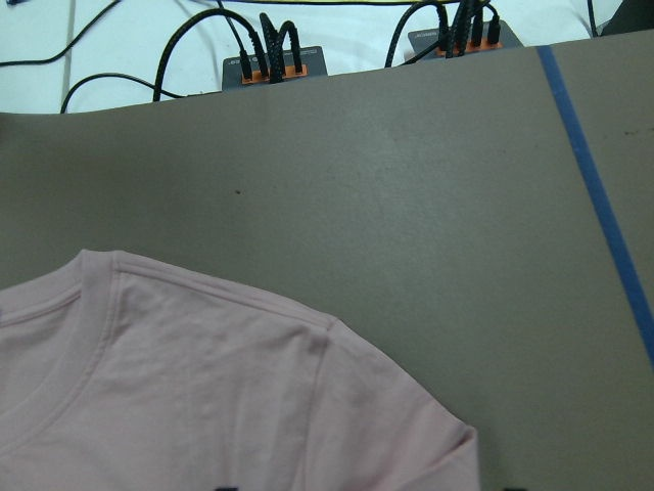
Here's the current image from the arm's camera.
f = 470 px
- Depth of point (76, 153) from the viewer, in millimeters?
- ~308 millimeters.
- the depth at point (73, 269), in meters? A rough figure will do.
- ~0.28 meters.
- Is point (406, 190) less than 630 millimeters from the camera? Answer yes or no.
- Yes.
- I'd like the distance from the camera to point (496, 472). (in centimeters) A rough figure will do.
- ~23 centimeters.
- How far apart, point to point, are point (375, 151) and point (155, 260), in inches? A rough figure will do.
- ~6 inches.
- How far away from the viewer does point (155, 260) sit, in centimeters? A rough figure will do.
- ~28 centimeters.
